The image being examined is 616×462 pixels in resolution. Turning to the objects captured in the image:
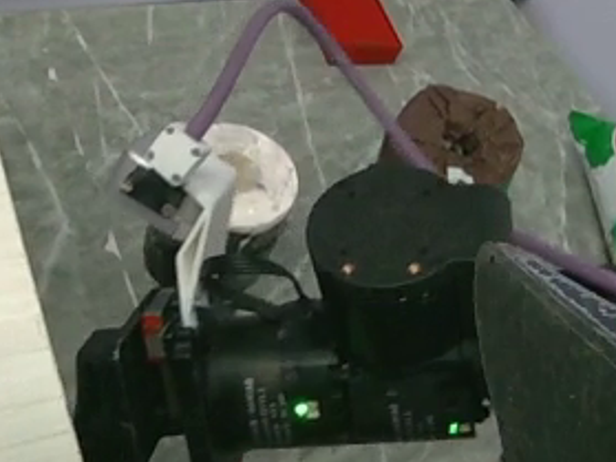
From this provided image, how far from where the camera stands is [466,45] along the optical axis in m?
1.004

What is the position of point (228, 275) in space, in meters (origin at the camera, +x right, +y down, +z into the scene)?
(-0.036, 0.019, 0.388)

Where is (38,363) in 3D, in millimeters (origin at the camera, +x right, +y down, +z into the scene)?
(-75, 37, 241)

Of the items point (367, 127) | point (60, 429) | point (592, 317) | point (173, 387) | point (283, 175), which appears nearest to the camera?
point (592, 317)

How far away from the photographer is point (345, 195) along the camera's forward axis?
1.031ft

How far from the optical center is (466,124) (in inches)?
28.87

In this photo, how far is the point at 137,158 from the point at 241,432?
119 mm

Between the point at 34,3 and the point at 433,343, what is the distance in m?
0.678

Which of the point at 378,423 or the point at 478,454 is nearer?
the point at 378,423

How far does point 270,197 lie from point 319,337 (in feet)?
0.942

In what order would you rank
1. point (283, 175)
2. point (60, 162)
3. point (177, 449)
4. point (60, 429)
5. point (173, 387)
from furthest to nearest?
point (60, 162) > point (283, 175) > point (177, 449) > point (173, 387) > point (60, 429)

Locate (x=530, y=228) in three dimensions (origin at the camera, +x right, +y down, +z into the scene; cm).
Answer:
(21.3, -0.4, 84.7)

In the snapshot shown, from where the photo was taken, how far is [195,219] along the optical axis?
349 mm

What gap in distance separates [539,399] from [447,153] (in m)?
0.599

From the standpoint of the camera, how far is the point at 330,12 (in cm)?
92.4

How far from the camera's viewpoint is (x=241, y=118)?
0.818 m

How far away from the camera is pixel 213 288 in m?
0.372

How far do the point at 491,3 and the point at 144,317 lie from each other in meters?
0.853

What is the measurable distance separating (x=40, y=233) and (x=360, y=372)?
1.344ft

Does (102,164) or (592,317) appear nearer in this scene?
(592,317)

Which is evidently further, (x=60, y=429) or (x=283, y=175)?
(x=283, y=175)

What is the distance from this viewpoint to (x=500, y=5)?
1077 millimetres

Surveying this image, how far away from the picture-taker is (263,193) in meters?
0.630
